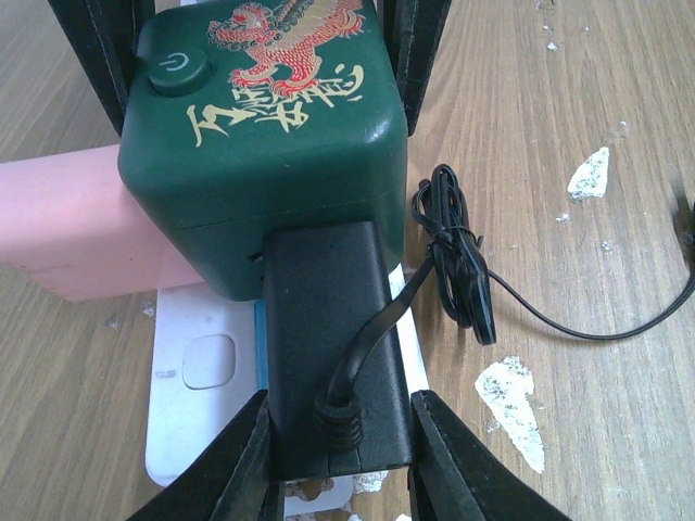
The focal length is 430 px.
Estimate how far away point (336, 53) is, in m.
0.086
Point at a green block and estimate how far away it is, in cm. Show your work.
Position in the image: (266, 127)
Endpoints: (121, 150), (405, 150)
Apparent span = 405 - 121 = 284 px
Actual span ~ 5.4 cm
Distance from the camera = focal length * actual span / apparent span = 430 * 5.4 / 284 = 8.2 cm
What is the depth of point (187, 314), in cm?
12.9
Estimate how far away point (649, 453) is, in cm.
12.3
